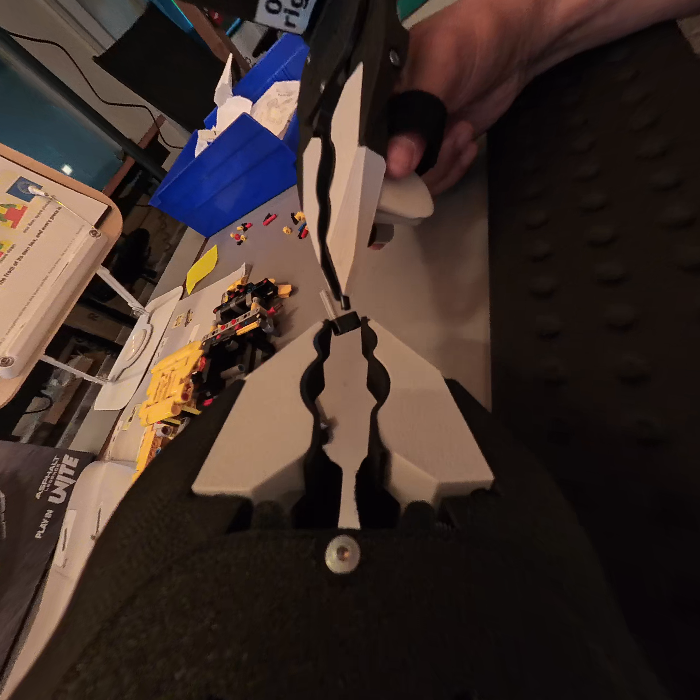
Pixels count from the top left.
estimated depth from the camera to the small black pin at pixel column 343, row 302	15.0 centimeters
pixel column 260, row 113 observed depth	45.9 centimeters
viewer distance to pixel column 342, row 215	13.7 centimeters
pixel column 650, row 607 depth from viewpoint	8.1 centimeters
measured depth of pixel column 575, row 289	12.8 centimeters
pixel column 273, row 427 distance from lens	7.8 centimeters
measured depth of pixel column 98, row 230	40.1 centimeters
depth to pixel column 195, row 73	115.8 centimeters
